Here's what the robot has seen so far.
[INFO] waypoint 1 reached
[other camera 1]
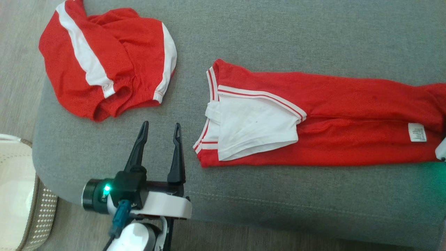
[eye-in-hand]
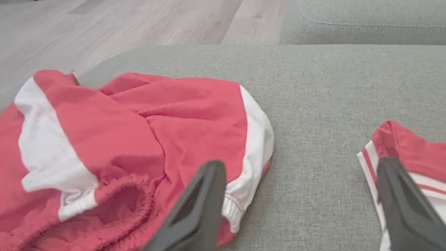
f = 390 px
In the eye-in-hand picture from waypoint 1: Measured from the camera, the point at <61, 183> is 252 mm away.
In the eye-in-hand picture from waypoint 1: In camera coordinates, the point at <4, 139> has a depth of 352 mm.
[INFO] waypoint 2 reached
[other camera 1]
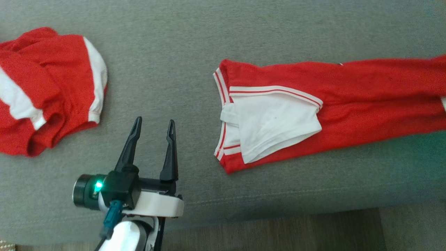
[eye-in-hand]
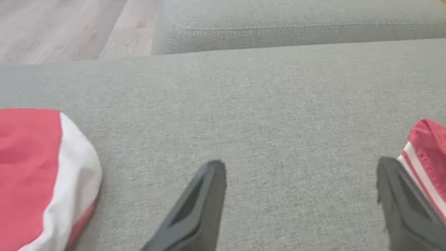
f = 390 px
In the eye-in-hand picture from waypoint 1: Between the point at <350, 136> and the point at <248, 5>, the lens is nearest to the point at <350, 136>.
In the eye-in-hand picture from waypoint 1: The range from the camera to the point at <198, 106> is 311 mm.
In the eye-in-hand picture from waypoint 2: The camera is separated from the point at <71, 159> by 246 mm.
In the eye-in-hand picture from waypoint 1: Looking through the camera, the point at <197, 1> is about 1755 mm away.
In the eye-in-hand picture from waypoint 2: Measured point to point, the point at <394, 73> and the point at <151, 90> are 229 mm apart.
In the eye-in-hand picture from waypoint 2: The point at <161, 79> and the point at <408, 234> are 325 mm apart.
